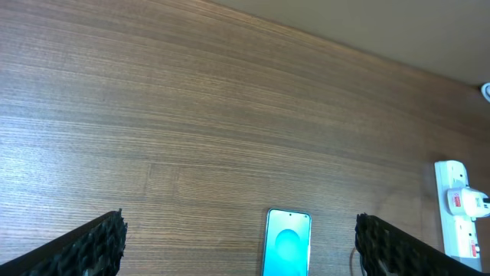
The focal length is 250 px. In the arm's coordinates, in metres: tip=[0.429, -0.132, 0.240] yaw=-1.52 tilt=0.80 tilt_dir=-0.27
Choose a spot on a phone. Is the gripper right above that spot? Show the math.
Phone: at (289, 241)
Spot straight below the gripper: (184, 216)
Error right in the picture ~ 0.148 m
Error up in the picture ~ -0.035 m
Picture right, in the arm's axes = (cos(yaw), sin(yaw)) = (cos(-1.52), sin(-1.52)) = (0.051, -0.999)
Picture up, in the arm's axes = (-sin(yaw), cos(yaw)) = (0.999, 0.051)
Move = error right * picture right + error up * picture up = 0.148 * (0.051, -0.999) + (-0.035) * (0.999, 0.051) = (-0.027, -0.150) m
New position = tip + move = (0.429, -0.132) + (-0.027, -0.150) = (0.402, -0.282) m
Distance to move = sqrt((-0.027)**2 + (-0.150)**2) = 0.152 m
Lined up (within 0.02 m)? 0.152 >= 0.02, so no
